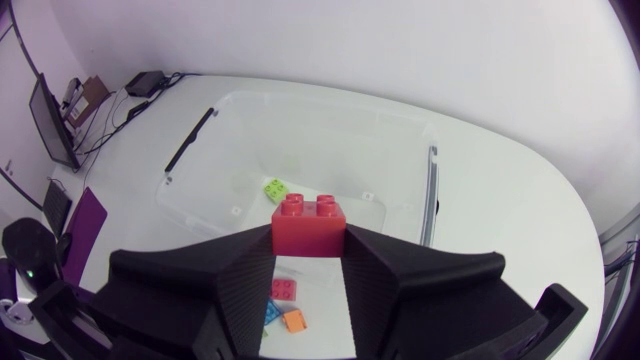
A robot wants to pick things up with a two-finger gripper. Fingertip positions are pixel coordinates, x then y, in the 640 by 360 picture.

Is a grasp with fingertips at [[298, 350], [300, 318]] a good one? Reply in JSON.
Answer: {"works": false, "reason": "finger_hits_object"}

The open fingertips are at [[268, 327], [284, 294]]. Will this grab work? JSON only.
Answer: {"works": false, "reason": "misses"}

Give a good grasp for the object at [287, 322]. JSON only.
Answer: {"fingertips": [[280, 323], [311, 317]]}

